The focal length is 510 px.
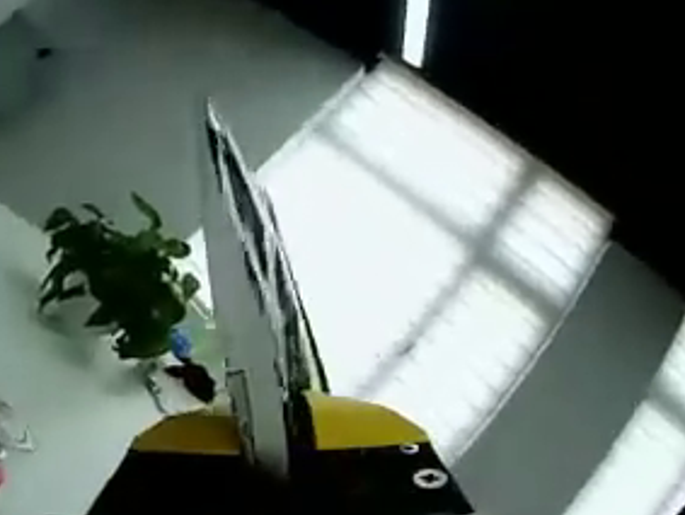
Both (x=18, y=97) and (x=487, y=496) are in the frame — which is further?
(x=18, y=97)

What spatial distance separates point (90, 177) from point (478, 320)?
7.560 ft

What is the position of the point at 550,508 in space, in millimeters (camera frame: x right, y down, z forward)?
(1089, 1329, 2261)

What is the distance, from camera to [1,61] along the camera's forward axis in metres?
2.87

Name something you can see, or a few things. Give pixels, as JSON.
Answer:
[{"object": "thin flat card", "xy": [260, 286]}]

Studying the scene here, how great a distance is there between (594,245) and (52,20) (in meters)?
3.93

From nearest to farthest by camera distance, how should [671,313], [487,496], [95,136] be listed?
[487,496]
[671,313]
[95,136]

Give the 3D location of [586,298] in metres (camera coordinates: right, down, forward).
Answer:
(1.340, 0.271, 2.585)

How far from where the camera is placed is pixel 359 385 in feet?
8.23

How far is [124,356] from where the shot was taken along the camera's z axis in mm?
1084

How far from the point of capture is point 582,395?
2435mm

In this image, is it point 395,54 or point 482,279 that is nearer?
point 482,279

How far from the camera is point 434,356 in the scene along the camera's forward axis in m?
2.55

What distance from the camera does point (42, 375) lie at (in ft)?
2.39

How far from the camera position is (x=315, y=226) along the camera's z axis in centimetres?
273.9

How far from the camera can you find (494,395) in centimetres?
249.6

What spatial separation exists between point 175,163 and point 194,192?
8.76 inches

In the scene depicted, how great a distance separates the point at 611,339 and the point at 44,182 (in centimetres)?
336.9
